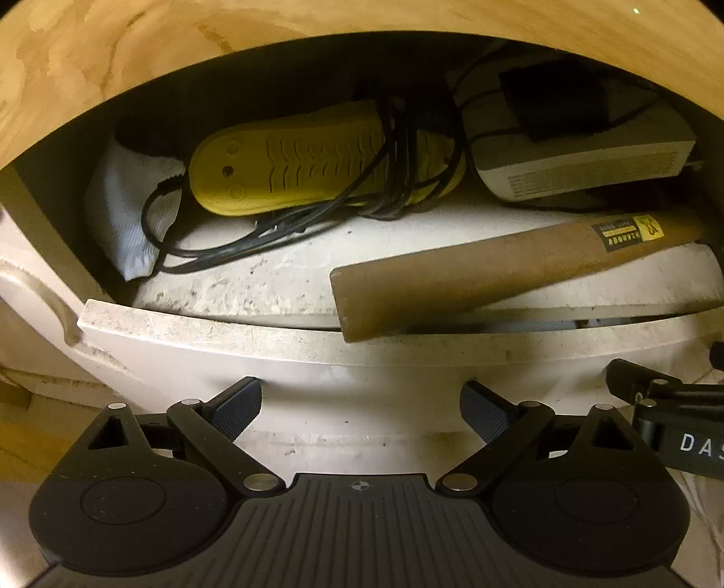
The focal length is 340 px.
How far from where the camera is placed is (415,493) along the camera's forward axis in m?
0.057

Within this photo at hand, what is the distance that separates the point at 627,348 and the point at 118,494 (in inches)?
7.45

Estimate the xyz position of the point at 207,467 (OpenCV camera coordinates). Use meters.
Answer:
(-0.036, 0.039, 0.067)

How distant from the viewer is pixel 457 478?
0.061 metres

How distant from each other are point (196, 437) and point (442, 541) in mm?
63

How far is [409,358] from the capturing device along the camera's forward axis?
0.400ft

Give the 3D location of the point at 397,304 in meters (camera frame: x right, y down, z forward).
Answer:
(0.014, 0.000, 0.128)

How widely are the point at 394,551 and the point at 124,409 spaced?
3.33 inches

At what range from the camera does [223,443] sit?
73 mm

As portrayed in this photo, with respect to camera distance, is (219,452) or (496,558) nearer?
(496,558)

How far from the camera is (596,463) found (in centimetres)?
5.5

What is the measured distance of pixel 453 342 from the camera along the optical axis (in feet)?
0.405

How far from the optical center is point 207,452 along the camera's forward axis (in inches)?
2.69

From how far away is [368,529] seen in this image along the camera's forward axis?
0.048 metres

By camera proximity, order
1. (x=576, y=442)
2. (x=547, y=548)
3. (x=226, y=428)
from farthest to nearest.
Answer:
(x=226, y=428) > (x=576, y=442) > (x=547, y=548)

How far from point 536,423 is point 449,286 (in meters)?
0.065

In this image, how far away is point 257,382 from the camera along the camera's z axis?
13.3 cm

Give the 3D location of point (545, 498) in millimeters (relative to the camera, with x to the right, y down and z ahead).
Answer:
(36, 38, 50)

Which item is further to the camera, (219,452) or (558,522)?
(219,452)

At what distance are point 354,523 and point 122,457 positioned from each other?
5.4cm

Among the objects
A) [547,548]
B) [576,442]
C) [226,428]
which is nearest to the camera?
[547,548]

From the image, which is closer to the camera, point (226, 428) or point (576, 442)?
point (576, 442)
